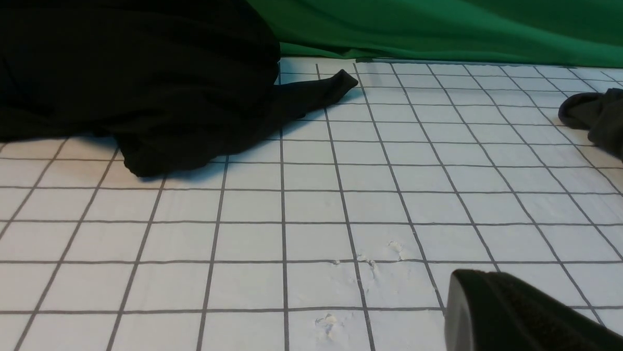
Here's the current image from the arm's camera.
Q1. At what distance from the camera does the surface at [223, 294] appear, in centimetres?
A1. 29 centimetres

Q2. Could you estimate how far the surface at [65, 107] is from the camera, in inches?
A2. 15 inches

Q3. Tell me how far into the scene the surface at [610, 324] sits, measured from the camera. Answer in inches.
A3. 11 inches

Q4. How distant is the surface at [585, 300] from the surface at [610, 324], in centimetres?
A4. 2 centimetres

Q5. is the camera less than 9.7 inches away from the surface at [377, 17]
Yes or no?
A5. no

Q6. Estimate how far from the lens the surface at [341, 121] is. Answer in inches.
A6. 19 inches

